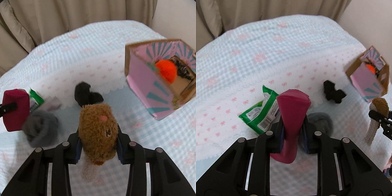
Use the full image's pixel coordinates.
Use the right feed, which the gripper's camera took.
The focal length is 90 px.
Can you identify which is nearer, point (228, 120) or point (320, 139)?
point (320, 139)

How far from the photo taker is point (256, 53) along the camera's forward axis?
272 millimetres

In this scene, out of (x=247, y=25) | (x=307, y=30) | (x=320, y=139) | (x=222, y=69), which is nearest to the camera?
(x=320, y=139)

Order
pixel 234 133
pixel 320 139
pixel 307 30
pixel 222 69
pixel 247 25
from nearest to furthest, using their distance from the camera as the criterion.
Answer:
pixel 320 139 → pixel 234 133 → pixel 222 69 → pixel 247 25 → pixel 307 30

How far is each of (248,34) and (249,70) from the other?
0.192 meters

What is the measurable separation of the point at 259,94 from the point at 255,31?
0.285 metres

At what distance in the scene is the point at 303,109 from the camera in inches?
3.36

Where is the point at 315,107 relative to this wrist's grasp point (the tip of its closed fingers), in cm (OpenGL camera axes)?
(5.6, 0.2, -10.7)

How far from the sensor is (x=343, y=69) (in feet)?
1.060

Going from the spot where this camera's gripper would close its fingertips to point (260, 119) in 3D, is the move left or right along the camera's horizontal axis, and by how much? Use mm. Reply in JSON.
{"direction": "left", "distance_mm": 67}

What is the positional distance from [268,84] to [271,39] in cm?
20.2

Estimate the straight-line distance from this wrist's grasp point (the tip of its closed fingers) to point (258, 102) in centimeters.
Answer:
10.9

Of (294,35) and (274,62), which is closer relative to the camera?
(274,62)

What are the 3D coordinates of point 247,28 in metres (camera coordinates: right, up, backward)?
(-0.201, 0.298, -0.279)

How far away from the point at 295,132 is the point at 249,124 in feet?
0.405

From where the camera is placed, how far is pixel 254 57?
0.265 meters

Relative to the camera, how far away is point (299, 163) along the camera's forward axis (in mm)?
186

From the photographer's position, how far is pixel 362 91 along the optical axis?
28.5 cm

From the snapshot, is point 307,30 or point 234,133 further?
point 307,30

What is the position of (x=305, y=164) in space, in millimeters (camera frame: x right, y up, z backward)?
(28, -161, -183)

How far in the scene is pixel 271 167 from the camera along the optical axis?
176 mm

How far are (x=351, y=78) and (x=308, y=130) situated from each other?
0.319 metres

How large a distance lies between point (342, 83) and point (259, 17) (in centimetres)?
64.5

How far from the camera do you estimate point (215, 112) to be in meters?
0.184

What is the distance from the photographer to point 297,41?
0.325 meters

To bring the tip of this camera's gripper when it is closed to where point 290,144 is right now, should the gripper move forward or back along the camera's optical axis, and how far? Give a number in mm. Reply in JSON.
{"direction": "back", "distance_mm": 41}

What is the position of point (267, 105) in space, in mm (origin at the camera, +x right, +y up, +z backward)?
(-55, -15, -188)
